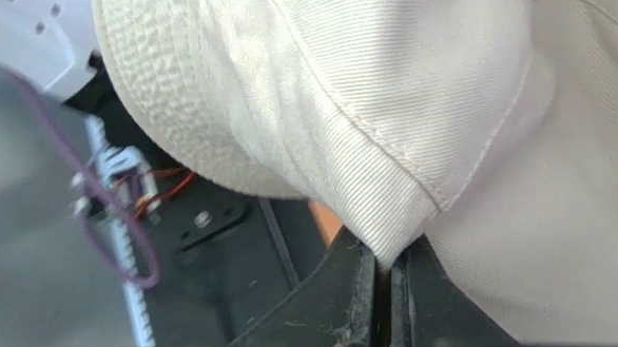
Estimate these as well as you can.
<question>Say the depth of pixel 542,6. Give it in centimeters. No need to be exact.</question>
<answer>14 centimeters or so.</answer>
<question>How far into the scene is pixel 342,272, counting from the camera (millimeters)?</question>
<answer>It's about 111 millimeters away.</answer>
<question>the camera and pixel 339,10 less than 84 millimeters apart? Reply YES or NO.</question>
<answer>NO</answer>
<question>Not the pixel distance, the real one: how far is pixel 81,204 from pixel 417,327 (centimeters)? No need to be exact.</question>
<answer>I get 59 centimeters.</answer>
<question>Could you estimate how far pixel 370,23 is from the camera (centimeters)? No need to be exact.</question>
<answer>That's 11 centimeters.</answer>
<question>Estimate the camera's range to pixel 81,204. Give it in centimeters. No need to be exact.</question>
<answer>Around 63 centimeters.</answer>
